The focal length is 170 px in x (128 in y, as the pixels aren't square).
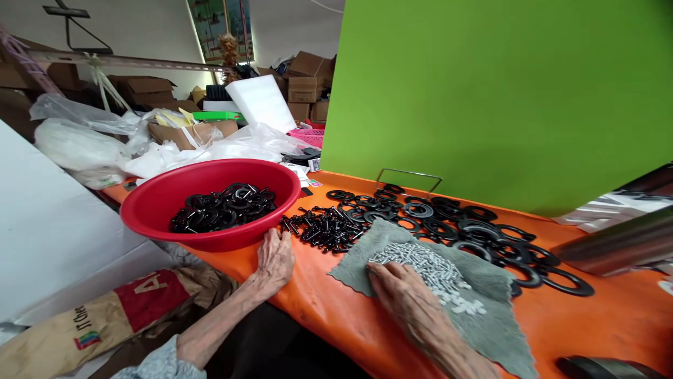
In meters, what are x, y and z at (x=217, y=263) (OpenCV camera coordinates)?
(-0.230, 0.197, 0.284)

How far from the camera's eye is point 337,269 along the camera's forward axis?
0.328 metres

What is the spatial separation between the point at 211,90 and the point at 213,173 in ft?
2.239

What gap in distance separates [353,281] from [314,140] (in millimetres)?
714

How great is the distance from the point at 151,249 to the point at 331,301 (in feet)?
2.376

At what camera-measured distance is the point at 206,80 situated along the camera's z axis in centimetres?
267.5

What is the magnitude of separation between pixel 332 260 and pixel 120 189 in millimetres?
784

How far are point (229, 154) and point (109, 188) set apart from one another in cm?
46.9

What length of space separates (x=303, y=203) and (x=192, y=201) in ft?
0.981

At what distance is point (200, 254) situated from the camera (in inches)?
11.23

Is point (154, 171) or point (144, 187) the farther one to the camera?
point (154, 171)

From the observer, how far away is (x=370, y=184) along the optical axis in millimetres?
652

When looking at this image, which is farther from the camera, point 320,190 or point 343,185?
point 343,185

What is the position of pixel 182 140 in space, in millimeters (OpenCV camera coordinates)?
(-573, -255, 504)

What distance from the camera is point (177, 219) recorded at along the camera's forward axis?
0.303m

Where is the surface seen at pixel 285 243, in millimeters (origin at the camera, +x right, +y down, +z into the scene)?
(-86, 127, 288)

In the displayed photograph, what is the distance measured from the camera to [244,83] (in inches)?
24.23

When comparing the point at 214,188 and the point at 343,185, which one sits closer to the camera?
the point at 214,188

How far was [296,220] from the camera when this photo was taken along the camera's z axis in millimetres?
395

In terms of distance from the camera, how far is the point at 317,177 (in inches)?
25.12

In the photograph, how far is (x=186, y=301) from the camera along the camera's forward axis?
0.435 m
